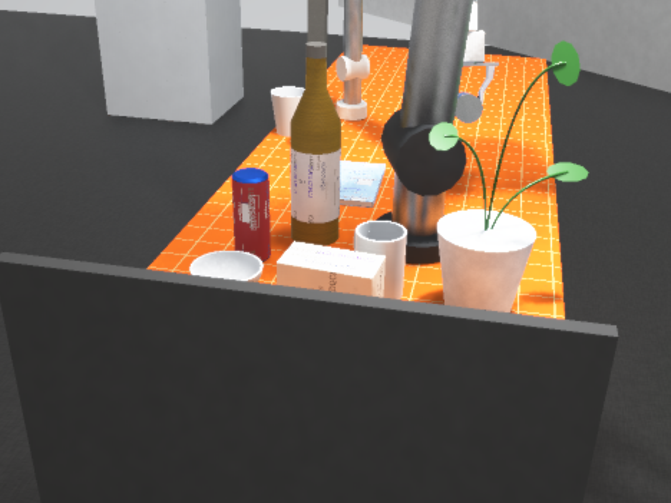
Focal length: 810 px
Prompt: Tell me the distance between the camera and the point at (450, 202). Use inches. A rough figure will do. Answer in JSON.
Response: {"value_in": 56}

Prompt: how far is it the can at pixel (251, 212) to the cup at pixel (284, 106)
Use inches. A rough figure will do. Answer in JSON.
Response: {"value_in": 23}

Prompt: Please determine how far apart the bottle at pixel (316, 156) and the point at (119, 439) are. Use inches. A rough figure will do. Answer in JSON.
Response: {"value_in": 20}

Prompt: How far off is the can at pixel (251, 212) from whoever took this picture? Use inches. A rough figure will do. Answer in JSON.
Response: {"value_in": 46}

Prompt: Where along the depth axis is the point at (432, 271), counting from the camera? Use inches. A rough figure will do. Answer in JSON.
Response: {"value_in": 47}

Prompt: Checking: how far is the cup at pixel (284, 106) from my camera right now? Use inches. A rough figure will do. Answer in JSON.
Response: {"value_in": 66}

